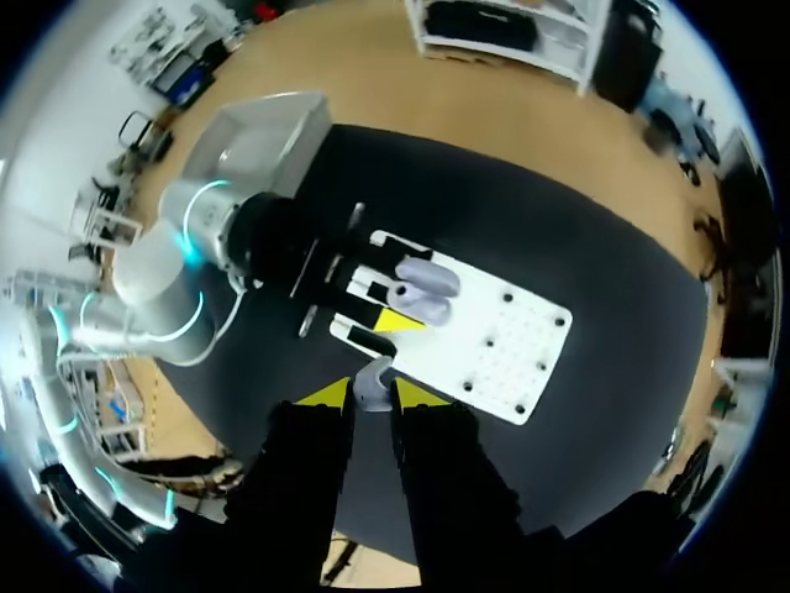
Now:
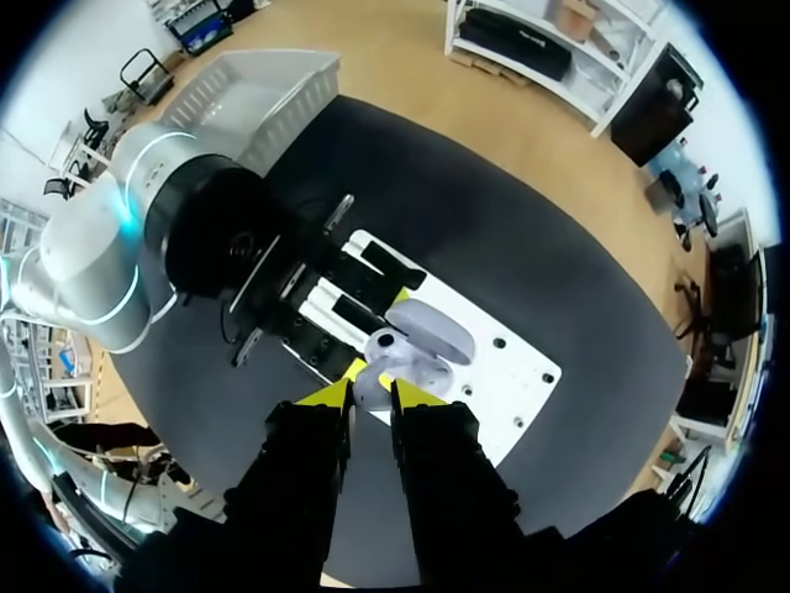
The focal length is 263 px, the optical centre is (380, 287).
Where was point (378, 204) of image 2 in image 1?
[388, 206]
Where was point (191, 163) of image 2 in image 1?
[250, 201]
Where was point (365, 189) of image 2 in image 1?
[375, 197]
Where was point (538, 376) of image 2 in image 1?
[550, 321]
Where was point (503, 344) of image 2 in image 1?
[510, 297]
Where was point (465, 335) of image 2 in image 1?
[452, 273]
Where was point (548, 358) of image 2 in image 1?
[556, 305]
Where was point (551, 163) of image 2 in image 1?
[545, 135]
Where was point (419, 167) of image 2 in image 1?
[413, 170]
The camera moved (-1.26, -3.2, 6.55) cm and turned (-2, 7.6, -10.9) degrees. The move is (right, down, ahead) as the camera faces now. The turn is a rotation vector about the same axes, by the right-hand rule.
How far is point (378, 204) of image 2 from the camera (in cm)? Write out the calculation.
Same point in image 1: (388, 206)
Lens distortion: small
Without the rotation = (388, 206) rotated by (2, -7.6, 10.9) degrees = (369, 195)
Disparity in x = 369 - 378 = -9 px, too small to triangulate
Depth ≈ 30.0 cm
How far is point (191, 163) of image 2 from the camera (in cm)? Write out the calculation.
Same point in image 1: (250, 201)
Lens distortion: too large to triangulate
Depth ≈ 8.4 cm
